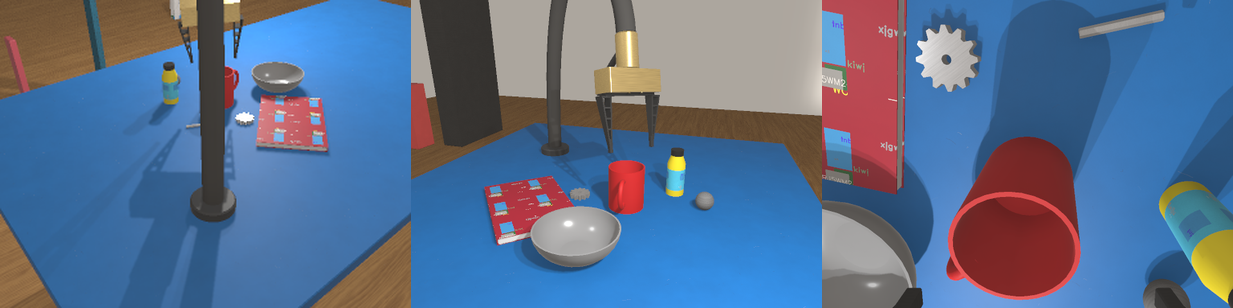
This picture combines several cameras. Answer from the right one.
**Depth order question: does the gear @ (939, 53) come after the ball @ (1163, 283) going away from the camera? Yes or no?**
No

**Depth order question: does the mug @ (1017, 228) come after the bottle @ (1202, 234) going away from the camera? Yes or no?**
Yes

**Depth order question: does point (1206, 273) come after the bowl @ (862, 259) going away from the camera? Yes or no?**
No

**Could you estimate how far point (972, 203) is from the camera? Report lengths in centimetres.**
Roughly 15.7 cm from the viewpoint.

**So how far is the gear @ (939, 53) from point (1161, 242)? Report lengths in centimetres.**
Estimated: 25.1 cm.

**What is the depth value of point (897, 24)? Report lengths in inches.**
Roughly 8.0 in.

